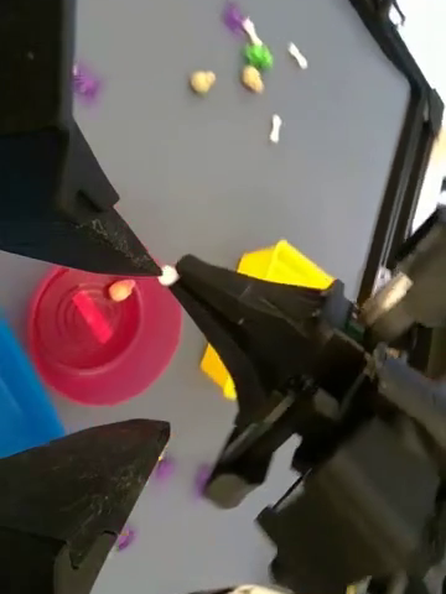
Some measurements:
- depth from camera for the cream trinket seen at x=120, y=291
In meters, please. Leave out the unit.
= 0.322
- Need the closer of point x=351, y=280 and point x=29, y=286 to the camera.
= point x=29, y=286
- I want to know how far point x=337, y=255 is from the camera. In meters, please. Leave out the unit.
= 0.538
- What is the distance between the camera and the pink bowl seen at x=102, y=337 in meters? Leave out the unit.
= 0.330
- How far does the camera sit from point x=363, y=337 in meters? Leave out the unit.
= 0.169
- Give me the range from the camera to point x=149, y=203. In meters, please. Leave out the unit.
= 0.346
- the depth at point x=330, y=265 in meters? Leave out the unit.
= 0.531
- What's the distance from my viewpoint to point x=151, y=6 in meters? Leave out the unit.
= 0.323
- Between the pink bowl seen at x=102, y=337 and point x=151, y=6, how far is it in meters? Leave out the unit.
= 0.271
